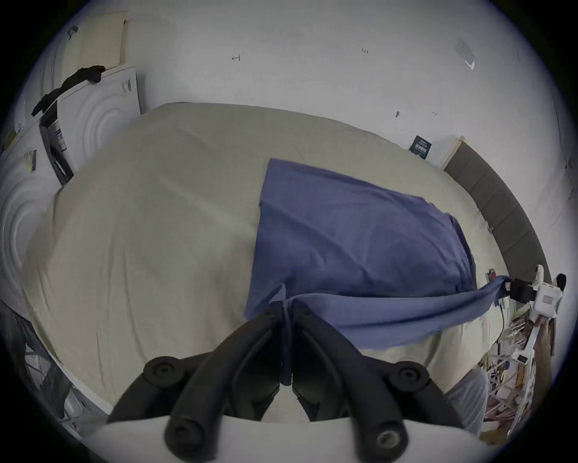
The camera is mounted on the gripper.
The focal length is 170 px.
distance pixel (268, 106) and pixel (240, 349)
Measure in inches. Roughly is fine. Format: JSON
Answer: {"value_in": 41}
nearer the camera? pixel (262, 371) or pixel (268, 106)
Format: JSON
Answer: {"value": "pixel (262, 371)"}
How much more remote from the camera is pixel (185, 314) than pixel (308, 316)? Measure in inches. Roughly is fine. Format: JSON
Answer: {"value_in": 3}
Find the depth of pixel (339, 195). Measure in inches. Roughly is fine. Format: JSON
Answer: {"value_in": 14}
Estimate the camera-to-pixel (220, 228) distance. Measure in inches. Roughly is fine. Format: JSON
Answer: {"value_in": 10}
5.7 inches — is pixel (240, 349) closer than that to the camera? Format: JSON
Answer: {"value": true}
